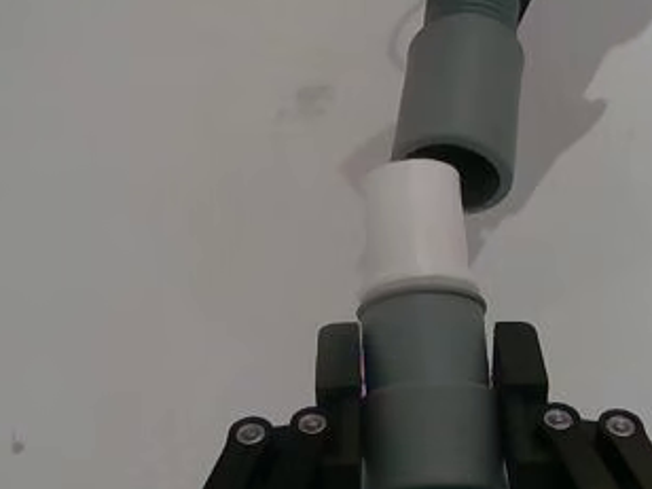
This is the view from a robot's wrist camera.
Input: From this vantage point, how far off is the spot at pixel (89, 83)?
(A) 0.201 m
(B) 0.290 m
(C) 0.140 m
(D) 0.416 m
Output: D
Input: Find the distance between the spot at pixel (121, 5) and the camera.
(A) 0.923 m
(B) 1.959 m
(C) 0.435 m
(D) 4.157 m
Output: C
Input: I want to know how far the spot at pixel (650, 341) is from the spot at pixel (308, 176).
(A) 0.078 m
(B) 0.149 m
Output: B
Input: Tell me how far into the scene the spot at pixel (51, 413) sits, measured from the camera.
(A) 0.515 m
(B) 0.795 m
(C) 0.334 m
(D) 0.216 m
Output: C
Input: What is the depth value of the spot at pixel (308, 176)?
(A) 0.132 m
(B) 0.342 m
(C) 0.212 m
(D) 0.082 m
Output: B
